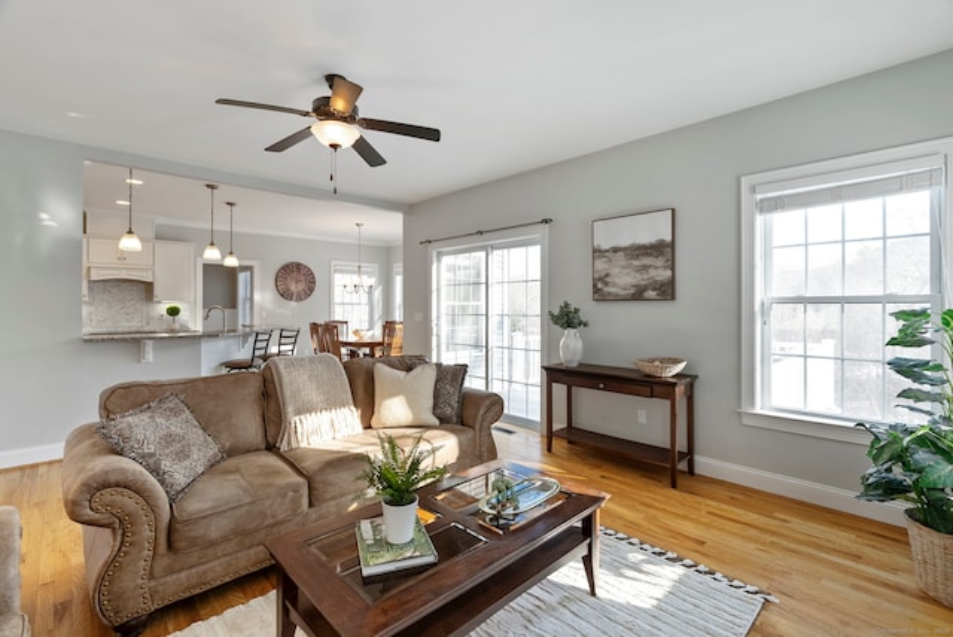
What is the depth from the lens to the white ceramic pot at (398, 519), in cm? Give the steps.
Edge pixels: (415, 498), (388, 543)
Physical size parallel to the image plane ≈ 17.1 cm
Apparent size = sqrt((415 - 388)^2 + (543 - 498)^2) = 52 px
Focal length ≈ 440 px
Distance = focal length * physical size / apparent size = 440 * 17.1 / 52 = 144.7 cm
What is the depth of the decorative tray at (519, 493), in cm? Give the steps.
Edge pixels: (483, 512), (557, 480)
Physical size parallel to the image plane ≈ 34.6 cm
Apparent size = sqrt((557 - 483)^2 + (512 - 480)^2) = 81 px
Distance = focal length * physical size / apparent size = 440 * 34.6 / 81 = 188.0 cm
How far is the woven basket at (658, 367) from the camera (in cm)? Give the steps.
Edge pixels: (635, 364), (687, 364)
Physical size parallel to the image plane ≈ 38.4 cm
Apparent size = 687 - 635 = 52 px
Distance = focal length * physical size / apparent size = 440 * 38.4 / 52 = 324.9 cm
